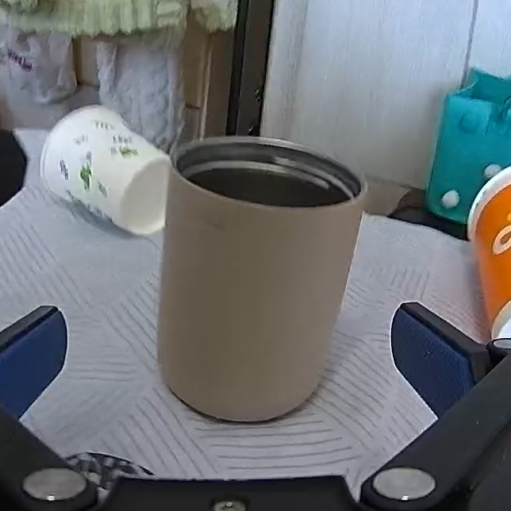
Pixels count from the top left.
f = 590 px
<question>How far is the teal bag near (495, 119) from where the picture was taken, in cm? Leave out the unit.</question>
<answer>75.7</answer>
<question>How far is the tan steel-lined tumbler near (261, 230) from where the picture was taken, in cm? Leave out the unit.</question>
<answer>19.4</answer>
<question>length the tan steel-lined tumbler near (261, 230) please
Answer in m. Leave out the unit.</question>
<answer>0.118</answer>
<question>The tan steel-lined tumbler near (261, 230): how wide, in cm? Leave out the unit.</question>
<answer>6.9</answer>
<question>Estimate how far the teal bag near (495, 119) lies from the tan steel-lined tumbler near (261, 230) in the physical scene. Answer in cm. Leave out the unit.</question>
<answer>67.6</answer>
